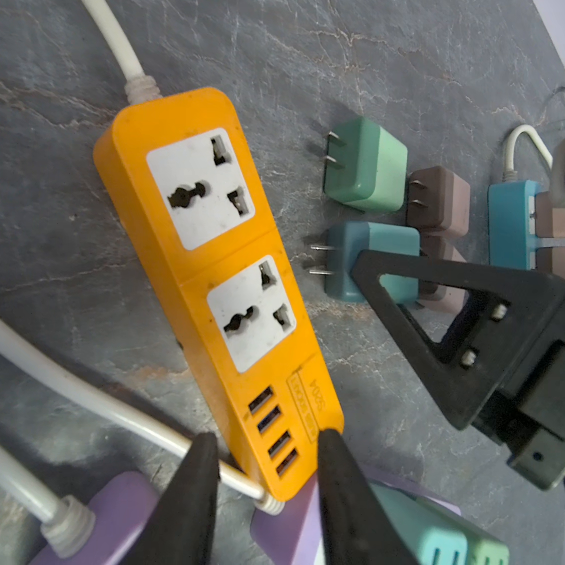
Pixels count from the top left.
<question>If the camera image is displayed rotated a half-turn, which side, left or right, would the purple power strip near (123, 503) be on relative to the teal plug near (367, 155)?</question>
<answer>right</answer>
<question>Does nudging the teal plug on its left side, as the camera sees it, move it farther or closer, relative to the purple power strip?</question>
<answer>farther</answer>
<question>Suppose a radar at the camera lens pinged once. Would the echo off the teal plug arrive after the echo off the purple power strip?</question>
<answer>yes</answer>
